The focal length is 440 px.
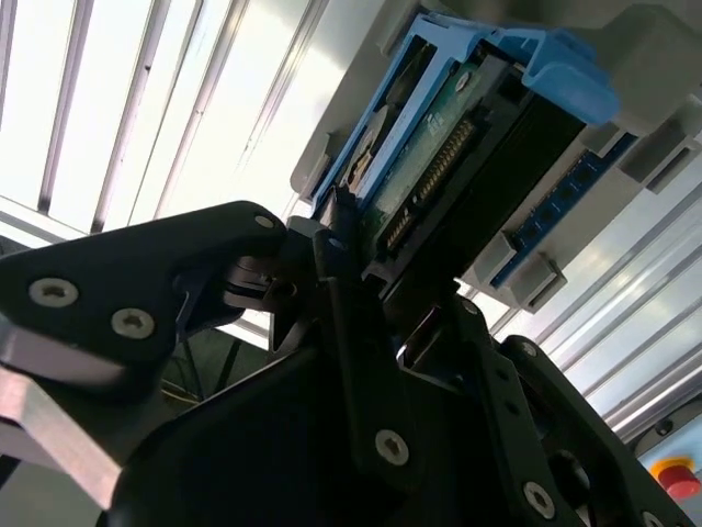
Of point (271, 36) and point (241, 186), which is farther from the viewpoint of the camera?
point (241, 186)

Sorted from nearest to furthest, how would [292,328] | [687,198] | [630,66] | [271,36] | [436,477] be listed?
[436,477], [292,328], [630,66], [271,36], [687,198]

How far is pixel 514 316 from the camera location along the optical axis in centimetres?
35.9

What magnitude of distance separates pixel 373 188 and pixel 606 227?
0.796 ft

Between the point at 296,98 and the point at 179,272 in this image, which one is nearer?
the point at 179,272

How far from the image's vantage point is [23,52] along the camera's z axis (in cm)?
26.8

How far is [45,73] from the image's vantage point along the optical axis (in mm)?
274

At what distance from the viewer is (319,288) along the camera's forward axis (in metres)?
0.097

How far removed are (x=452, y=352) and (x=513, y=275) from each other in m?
0.237

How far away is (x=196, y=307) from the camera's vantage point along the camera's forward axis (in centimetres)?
9.8

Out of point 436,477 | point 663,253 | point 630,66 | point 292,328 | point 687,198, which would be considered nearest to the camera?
point 436,477

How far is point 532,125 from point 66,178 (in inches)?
12.88

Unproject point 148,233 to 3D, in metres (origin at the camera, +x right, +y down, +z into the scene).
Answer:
(-0.040, -0.006, 0.086)

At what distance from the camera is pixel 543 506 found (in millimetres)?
68

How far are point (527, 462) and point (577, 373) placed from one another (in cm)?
36.6

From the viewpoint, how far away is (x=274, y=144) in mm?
292

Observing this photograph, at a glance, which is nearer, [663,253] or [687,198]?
[687,198]

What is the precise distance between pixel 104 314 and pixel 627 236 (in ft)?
1.145

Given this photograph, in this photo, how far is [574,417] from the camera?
3.95 inches

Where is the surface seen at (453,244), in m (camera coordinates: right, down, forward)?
(0.027, -0.004, 0.114)

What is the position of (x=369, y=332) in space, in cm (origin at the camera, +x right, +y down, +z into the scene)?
(0.4, 1.4, 8.6)

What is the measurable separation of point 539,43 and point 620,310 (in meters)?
0.324

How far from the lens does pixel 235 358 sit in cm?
138.2
